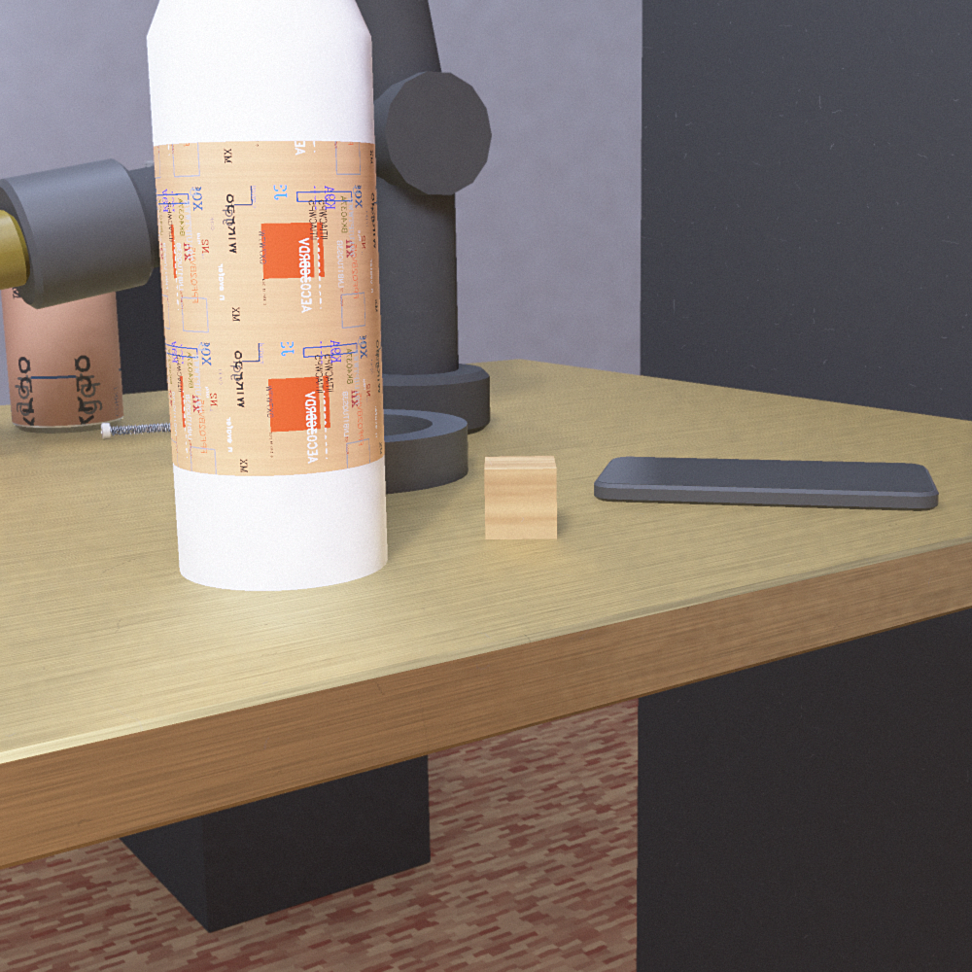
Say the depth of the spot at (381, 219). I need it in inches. 30.5
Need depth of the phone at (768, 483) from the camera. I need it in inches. 23.7
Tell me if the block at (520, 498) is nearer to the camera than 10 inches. no
